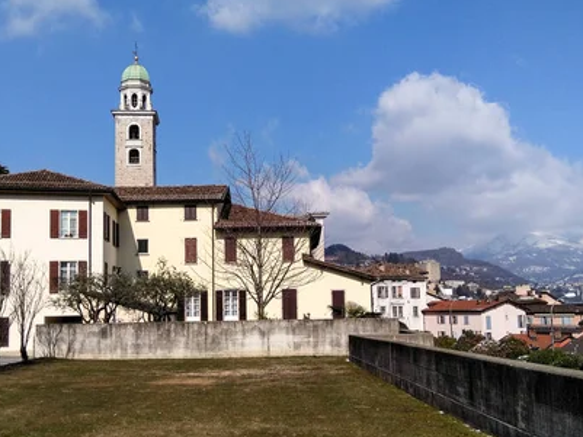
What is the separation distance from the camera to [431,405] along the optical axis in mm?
10441

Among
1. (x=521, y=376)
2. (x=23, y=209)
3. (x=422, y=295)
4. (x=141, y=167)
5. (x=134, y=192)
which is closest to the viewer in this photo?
(x=521, y=376)

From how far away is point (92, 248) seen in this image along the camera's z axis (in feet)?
95.6

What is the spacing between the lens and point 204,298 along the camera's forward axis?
33341mm

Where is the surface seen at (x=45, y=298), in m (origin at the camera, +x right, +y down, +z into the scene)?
(-12.50, 4.08, 28.50)

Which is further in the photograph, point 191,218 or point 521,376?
point 191,218

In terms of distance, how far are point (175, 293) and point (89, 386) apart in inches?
516

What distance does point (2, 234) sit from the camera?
94.5 feet

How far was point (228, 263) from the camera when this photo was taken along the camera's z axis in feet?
110

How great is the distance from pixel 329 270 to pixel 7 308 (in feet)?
56.2

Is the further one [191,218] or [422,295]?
[422,295]

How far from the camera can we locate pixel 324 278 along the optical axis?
33.0 metres

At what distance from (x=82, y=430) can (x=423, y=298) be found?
71936 mm

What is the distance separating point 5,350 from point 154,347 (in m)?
10.7

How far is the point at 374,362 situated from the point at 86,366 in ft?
35.1

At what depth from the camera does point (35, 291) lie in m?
26.6

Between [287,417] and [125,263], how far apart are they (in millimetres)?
26211

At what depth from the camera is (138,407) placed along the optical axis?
10.5 m

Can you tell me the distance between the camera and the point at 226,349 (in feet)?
75.1

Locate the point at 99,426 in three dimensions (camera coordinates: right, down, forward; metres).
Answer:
(-2.96, 3.22, 8.61)

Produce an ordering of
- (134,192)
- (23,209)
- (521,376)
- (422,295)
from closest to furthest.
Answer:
(521,376) < (23,209) < (134,192) < (422,295)

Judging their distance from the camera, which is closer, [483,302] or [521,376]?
[521,376]

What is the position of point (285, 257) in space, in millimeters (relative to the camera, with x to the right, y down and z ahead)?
(-352, 2268, 32836)
